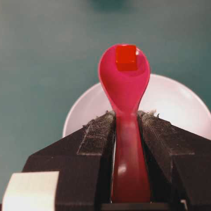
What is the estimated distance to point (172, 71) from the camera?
1.378 feet

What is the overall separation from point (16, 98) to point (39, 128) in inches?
2.68

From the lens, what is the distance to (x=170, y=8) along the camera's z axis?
1.671 feet

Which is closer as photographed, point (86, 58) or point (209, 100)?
point (209, 100)

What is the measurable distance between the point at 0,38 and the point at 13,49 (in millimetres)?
42

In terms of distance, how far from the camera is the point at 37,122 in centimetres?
38.6

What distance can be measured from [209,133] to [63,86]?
224mm

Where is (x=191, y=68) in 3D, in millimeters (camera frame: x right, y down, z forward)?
(127, -54, 420)

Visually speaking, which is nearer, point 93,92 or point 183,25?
point 93,92

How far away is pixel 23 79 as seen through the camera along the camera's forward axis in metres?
0.437

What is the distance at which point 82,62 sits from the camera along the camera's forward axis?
0.448m

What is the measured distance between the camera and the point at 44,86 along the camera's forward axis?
0.424 meters

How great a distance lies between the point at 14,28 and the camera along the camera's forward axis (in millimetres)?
510

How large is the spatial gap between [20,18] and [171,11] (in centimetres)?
27.3

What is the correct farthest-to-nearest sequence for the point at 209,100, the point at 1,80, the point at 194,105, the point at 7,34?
the point at 7,34 → the point at 1,80 → the point at 209,100 → the point at 194,105

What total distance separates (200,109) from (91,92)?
12.0 cm

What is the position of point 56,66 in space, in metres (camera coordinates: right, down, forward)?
(-0.077, -0.060, 0.447)

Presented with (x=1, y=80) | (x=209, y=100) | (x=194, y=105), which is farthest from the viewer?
(x=1, y=80)

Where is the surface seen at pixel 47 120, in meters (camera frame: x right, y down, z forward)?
(-0.078, 0.021, 0.387)

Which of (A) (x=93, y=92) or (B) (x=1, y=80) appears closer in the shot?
(A) (x=93, y=92)

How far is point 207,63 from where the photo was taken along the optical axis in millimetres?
423

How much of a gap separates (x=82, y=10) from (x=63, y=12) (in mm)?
34

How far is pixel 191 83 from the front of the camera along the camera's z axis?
1.321ft
